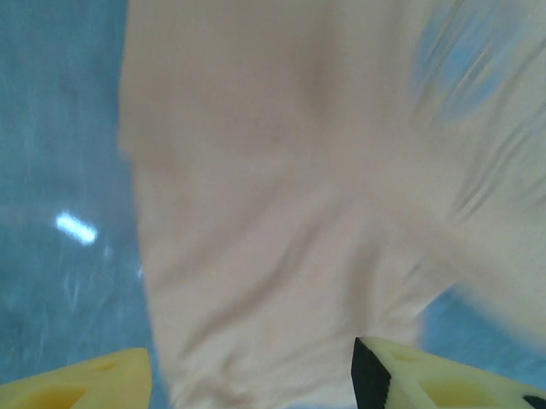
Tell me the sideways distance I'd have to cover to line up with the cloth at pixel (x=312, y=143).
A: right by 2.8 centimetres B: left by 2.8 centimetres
A

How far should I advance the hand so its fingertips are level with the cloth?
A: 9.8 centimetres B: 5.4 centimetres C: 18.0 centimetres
A

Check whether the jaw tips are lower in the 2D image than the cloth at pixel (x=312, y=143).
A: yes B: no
A

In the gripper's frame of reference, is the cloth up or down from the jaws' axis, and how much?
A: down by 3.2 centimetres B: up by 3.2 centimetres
B

